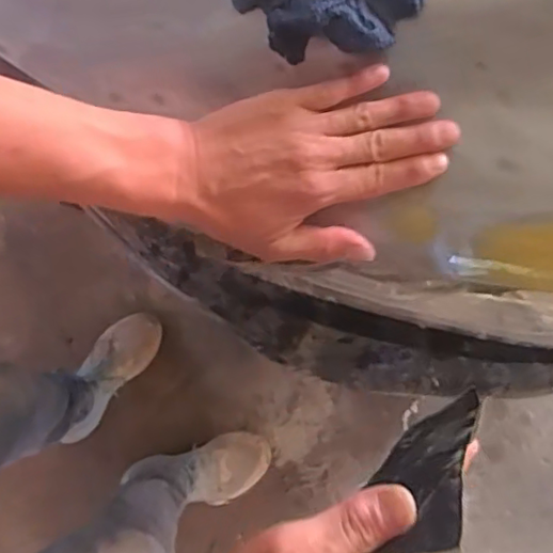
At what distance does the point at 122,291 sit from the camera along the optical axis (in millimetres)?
1467

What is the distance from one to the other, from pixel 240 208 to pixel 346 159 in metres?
0.07

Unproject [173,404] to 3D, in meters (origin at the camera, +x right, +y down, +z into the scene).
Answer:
(-0.224, 0.271, 1.498)

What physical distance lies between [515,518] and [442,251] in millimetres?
1073

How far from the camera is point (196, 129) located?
39.1 cm

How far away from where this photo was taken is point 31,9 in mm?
448

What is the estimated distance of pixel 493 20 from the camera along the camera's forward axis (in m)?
0.37

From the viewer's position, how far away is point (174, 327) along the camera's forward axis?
145.8 cm

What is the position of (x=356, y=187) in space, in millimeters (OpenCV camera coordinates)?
(52, -59, 395)

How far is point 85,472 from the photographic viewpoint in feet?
5.01

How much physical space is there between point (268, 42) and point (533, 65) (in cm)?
17.8

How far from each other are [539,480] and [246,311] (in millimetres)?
859

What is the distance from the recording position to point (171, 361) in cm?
148.4

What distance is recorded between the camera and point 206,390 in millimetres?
1460

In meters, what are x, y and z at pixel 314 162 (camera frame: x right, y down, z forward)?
(0.024, -0.072, 0.380)

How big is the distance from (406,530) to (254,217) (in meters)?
0.19

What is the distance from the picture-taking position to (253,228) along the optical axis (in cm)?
39.5
